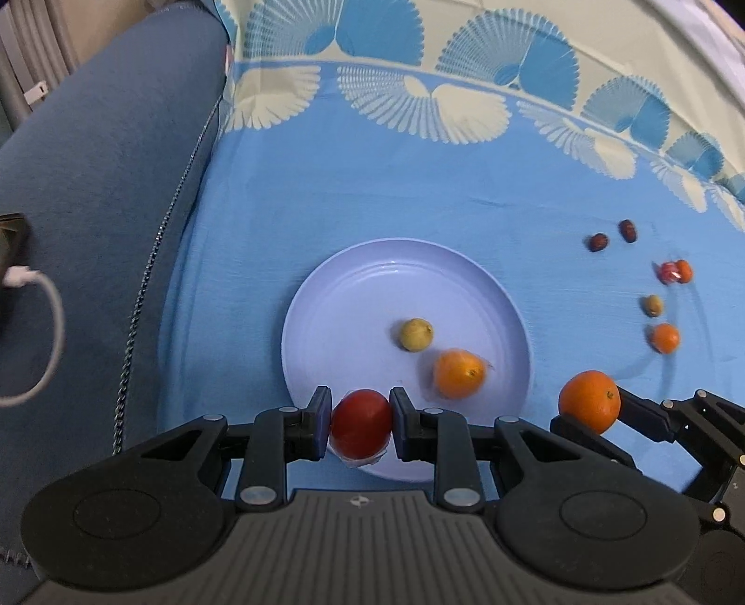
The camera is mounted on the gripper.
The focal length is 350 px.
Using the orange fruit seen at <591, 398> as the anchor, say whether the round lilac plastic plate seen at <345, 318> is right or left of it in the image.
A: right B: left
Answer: B
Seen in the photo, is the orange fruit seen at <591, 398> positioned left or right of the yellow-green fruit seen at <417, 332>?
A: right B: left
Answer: A
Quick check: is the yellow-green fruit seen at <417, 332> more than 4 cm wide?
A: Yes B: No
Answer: B
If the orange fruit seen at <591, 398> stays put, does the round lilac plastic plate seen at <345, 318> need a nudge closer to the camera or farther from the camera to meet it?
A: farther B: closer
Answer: B
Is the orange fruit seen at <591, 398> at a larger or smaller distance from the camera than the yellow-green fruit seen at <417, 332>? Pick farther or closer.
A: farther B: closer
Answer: B
